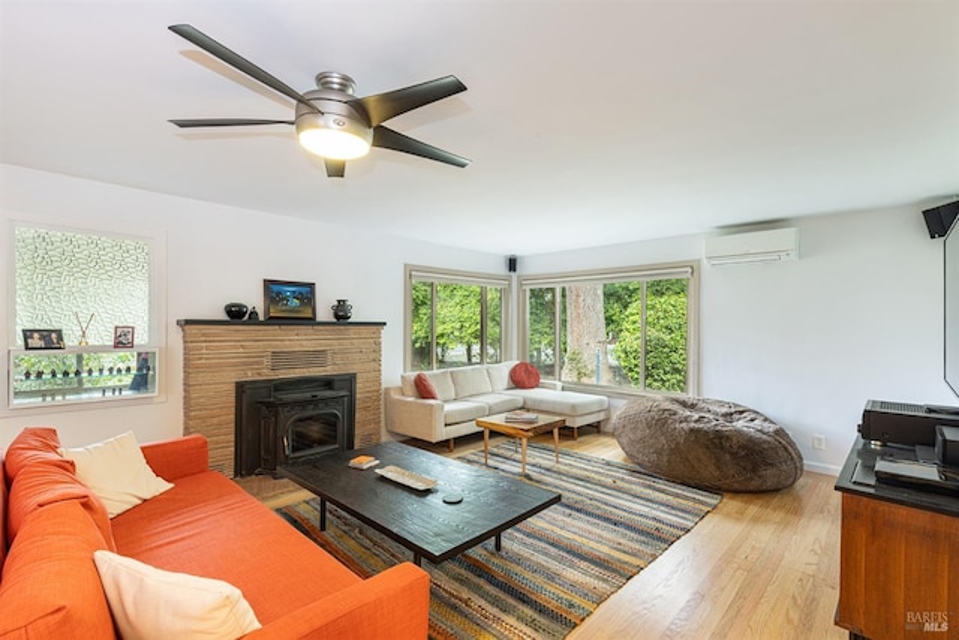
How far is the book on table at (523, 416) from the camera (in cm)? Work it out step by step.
Edges: (505, 415), (538, 418)
Real size ~ 31.7 cm
Size in pixels = sqrt((538 - 505)**2 + (418 - 415)**2) = 33 px
Focal length ~ 430 px
Distance = focal length * real size / size in pixels = 430 * 31.7 / 33 = 413.1 cm
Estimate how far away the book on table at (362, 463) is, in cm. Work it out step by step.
Edges: (348, 462), (379, 462)
Real size ~ 20.3 cm
Size in pixels = 379 - 348 = 31 px
Distance = focal length * real size / size in pixels = 430 * 20.3 / 31 = 281.6 cm
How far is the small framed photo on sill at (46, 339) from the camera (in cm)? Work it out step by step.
Edges: (22, 339), (64, 339)
Real size ~ 28.9 cm
Size in pixels = 64 - 22 = 42 px
Distance = focal length * real size / size in pixels = 430 * 28.9 / 42 = 295.9 cm
